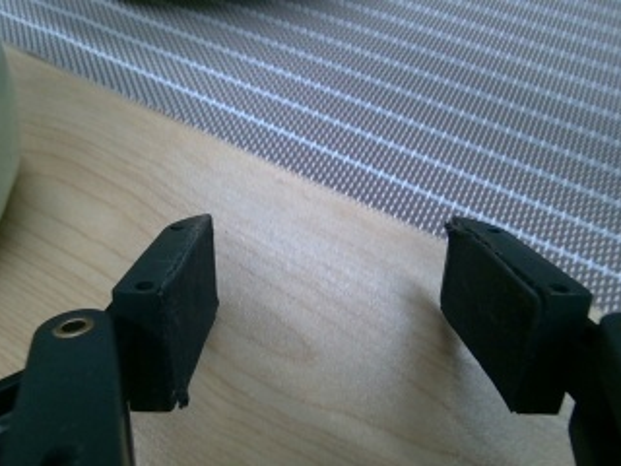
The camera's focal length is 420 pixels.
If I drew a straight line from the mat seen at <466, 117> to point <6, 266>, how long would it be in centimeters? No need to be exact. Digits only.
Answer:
15
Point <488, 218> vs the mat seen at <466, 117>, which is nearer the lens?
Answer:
point <488, 218>
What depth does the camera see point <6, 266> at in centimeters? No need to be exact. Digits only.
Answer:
11
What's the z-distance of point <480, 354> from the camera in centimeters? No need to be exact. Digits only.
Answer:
8
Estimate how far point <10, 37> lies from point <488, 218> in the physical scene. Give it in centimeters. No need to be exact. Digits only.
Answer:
19
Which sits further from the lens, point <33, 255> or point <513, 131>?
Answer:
point <513, 131>
